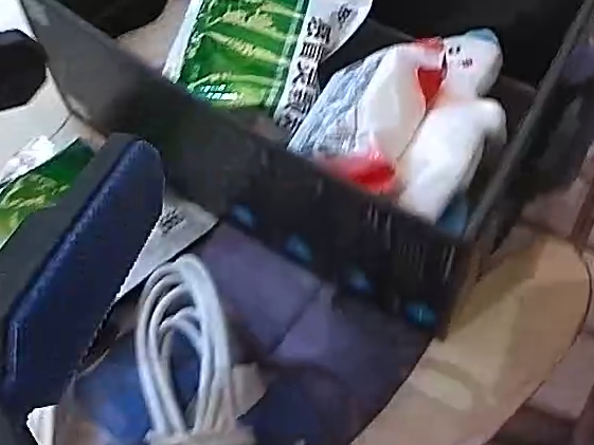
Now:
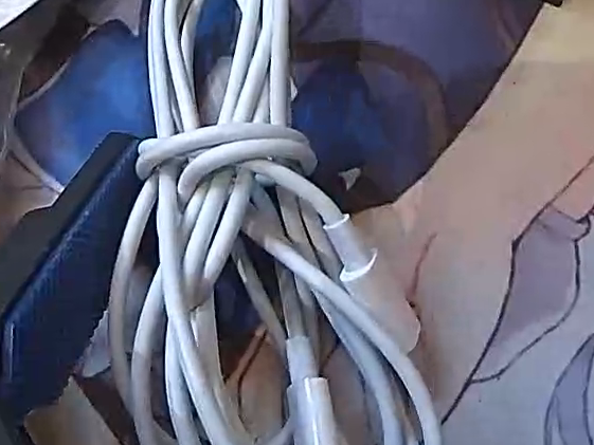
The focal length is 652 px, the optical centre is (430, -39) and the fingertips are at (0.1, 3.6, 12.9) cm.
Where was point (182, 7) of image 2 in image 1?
[159, 341]
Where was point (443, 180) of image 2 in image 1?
out of view
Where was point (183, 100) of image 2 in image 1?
[170, 406]
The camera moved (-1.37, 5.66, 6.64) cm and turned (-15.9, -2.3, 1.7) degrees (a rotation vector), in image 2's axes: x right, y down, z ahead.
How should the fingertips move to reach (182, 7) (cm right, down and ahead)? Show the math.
In image 1: (159, 341)
Lens distortion: too large to triangulate
Depth by eye ≈ 12.2 cm
Right of the camera ≈ -4.9 cm
Down from the camera ≈ 0.9 cm
Offset = (right, down, depth) − fingertips = (-4.9, 0.9, 12.2) − (0.1, 3.6, 12.9) = (-5.0, -2.7, -0.7) cm
Between the fingers? no
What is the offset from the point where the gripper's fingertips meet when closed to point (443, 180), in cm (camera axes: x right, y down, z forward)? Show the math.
In image 1: out of view, so can't triangulate
Depth by eye ≈ 11.7 cm
Right of the camera ≈ 0.2 cm
Down from the camera ≈ 4.1 cm
Offset = (right, down, depth) − fingertips = (0.2, 4.1, 11.7) − (0.1, 3.6, 12.9) = (0.1, 0.5, -1.2) cm
Between the fingers? yes
